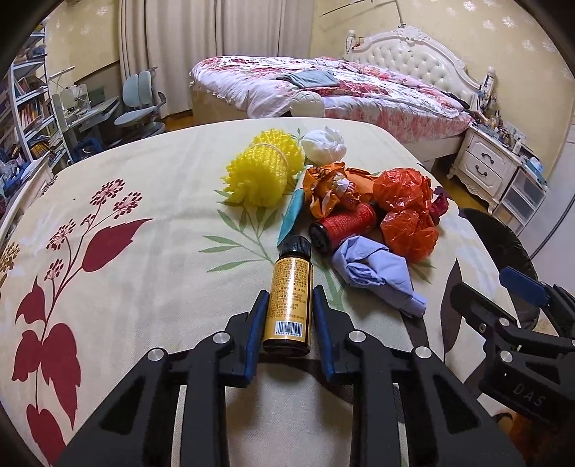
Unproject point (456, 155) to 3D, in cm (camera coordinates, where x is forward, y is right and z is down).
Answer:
(139.2, 145.6, -74.3)

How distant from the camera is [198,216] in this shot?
0.587 ft

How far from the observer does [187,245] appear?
0.518 ft

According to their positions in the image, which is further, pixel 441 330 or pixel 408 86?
pixel 408 86

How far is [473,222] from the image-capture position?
33.5 cm

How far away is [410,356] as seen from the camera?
6.5cm

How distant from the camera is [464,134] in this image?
1.196m

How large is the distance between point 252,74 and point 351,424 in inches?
44.16

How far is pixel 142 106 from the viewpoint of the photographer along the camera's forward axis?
5.282 feet

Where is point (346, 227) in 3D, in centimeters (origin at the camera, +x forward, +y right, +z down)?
(14.8, 4.0, -0.9)

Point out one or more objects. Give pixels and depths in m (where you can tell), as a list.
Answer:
- bed (341,86): 0.621 m
- yellow foam net (264,169)
- white wad (323,145): 0.211 m
- red can (341,228): 0.146 m
- nightstand (485,169)
- gold label (290,298): 0.105 m

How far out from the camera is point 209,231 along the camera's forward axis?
168 mm

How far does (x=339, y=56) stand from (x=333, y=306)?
11.068 ft

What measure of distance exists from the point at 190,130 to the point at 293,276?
34.0 cm

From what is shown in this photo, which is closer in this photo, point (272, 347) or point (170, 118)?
point (272, 347)

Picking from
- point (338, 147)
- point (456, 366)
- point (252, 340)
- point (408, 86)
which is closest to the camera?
point (252, 340)

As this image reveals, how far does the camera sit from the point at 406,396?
0.056m
